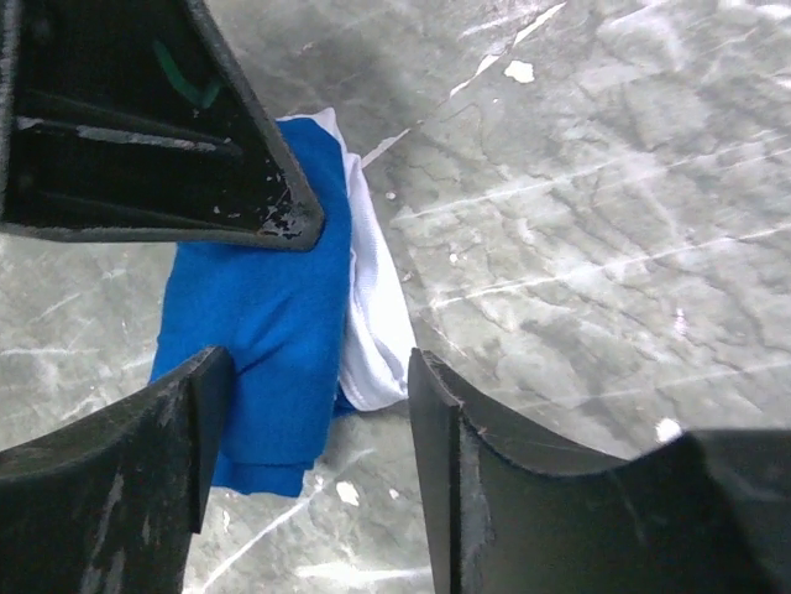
**Question:** Check the distance from my fingertips to the blue cloth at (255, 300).
**Answer:** I'd put it at 1.0 inches.

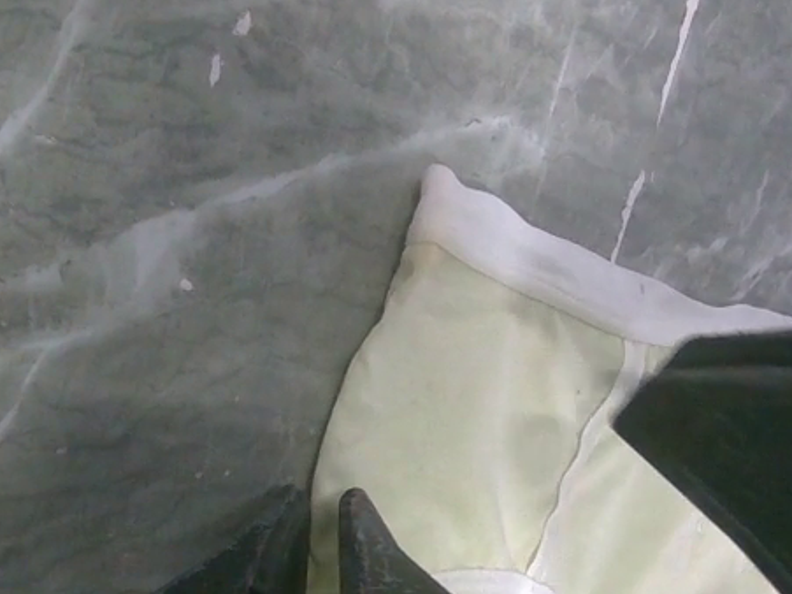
**Question:** Check the distance from my fingertips to the cream cloth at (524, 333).
**Answer:** I'd put it at 2.5 inches.

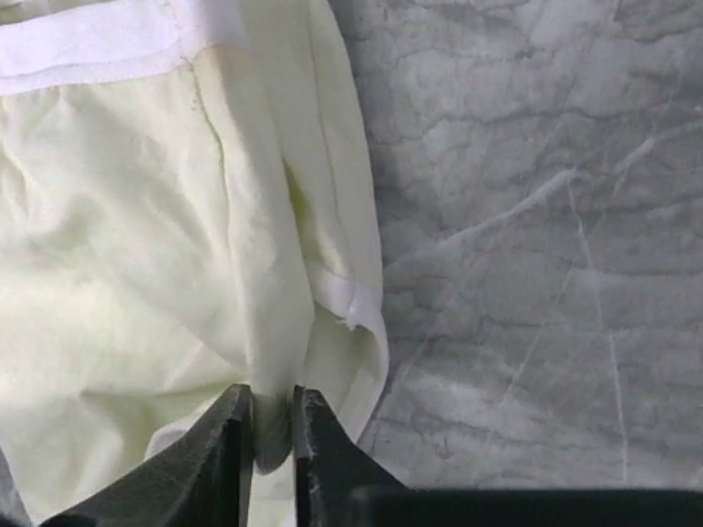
**Question:** Check the distance from my fingertips to the cloth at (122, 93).
**Answer:** I'd put it at 2.9 inches.

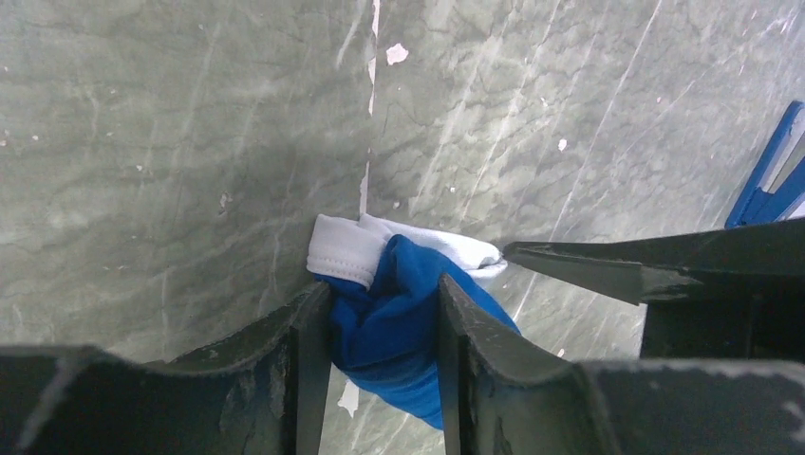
**Question:** Check the distance from my fingertips to the blue cloth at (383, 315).
**Answer:** I'd put it at 0.8 inches.

